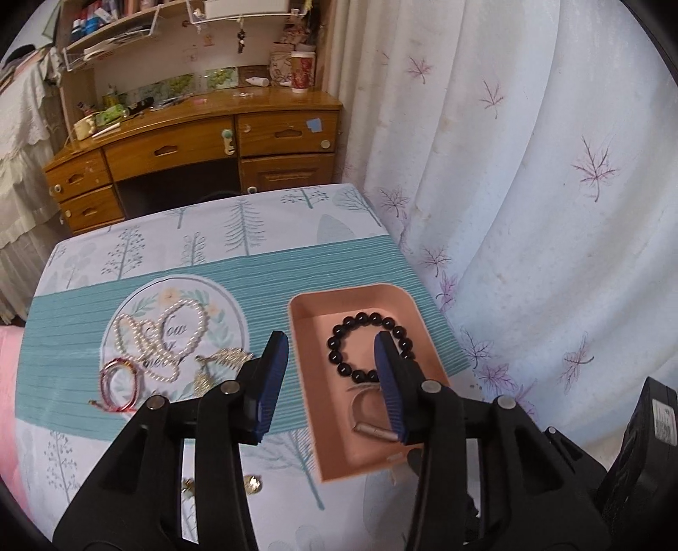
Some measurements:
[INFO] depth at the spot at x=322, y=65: 889 mm.
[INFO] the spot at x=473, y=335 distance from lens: 400 mm.
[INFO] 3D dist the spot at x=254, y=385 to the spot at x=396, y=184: 641 mm.
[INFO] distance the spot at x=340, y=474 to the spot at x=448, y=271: 487 mm.
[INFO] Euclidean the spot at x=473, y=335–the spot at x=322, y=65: 1150 mm.
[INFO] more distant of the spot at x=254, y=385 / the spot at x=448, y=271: The spot at x=448, y=271.
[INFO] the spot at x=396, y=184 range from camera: 637 mm.
